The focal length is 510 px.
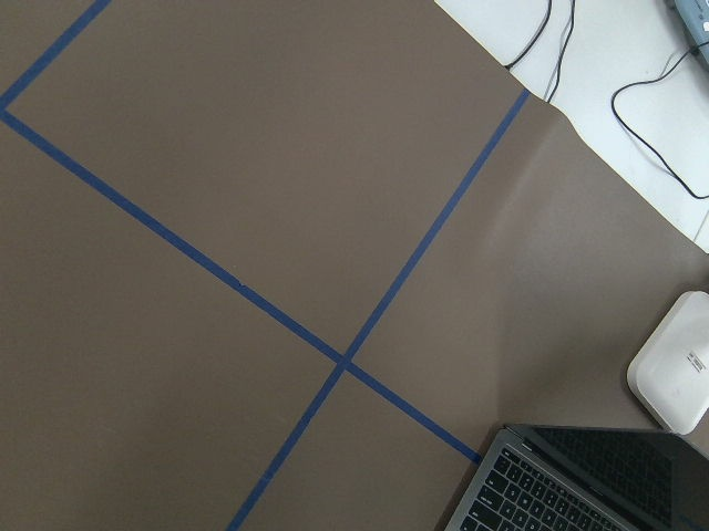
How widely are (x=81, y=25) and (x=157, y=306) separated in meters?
0.28

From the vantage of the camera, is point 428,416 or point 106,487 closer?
point 106,487

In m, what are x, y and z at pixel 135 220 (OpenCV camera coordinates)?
(-0.207, -0.045, 0.487)

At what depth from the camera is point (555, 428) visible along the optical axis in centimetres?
51.0

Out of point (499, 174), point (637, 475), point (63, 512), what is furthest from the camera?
point (499, 174)

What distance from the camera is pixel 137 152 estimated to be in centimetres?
49.2

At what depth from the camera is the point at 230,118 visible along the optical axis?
1.701 feet

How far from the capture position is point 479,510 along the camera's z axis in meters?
0.56

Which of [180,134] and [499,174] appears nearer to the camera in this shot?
[180,134]

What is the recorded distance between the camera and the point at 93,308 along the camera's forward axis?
1.552ft

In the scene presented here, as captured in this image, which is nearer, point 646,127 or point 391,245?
point 391,245

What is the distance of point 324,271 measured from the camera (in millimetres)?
536

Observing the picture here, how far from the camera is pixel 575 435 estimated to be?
0.50 metres

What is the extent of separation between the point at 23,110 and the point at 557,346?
61.0 cm

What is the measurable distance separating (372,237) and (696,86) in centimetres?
67.1

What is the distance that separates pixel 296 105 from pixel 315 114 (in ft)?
0.07

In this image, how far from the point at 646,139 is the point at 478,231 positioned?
414 mm

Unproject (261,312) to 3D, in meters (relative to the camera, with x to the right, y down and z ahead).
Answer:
(-0.093, 0.045, 0.516)

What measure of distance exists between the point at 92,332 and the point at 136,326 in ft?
0.12

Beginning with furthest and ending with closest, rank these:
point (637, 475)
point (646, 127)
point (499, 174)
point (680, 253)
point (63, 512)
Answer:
1. point (646, 127)
2. point (680, 253)
3. point (499, 174)
4. point (637, 475)
5. point (63, 512)

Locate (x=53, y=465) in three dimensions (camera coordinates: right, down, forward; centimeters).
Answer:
(-26.8, 17.6, 45.6)

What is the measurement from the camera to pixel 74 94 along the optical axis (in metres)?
0.48

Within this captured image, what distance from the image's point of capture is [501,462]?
1.869 ft
